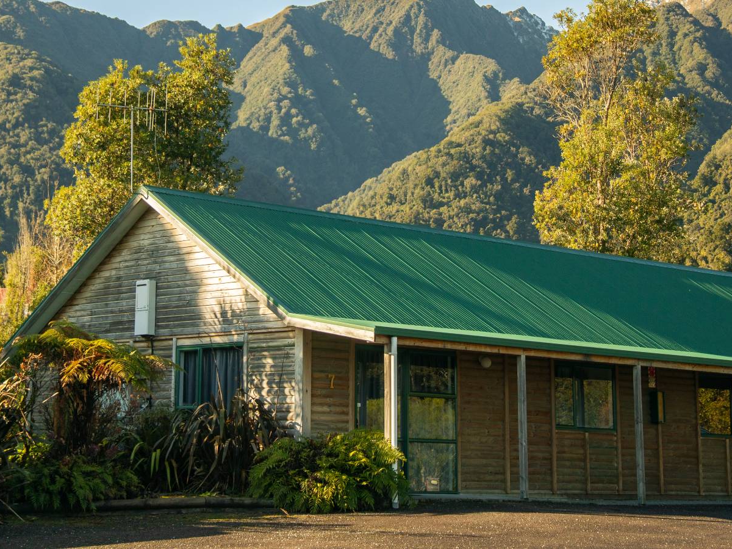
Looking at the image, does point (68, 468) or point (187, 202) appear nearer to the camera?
point (68, 468)

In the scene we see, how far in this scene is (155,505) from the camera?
1387cm

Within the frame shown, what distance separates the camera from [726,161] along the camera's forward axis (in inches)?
2794

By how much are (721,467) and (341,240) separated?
820 cm

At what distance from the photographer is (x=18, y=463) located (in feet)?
45.8

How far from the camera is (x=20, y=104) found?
253ft

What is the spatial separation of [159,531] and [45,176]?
2409 inches

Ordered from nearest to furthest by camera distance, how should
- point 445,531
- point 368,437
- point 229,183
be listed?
point 445,531
point 368,437
point 229,183

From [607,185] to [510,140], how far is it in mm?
36360

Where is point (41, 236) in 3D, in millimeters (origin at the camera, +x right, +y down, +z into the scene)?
(-13323, -1538, 46937)

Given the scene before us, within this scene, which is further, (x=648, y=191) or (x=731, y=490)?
(x=648, y=191)

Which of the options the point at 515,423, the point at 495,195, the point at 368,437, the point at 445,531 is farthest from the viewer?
the point at 495,195

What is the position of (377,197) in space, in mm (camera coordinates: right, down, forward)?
(765, -4929, 73886)

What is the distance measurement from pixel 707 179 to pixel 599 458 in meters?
56.0

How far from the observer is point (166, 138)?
3391cm

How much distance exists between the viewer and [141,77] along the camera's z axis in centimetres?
3587

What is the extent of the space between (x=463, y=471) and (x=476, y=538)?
606 centimetres

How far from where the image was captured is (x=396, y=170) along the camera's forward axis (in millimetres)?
78586

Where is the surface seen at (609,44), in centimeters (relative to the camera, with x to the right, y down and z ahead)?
(883, -834, 4177)

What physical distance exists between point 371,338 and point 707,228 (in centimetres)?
5886

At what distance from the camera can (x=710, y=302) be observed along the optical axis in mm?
23490

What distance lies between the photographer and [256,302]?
658 inches

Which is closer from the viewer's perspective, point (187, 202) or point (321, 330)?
point (321, 330)
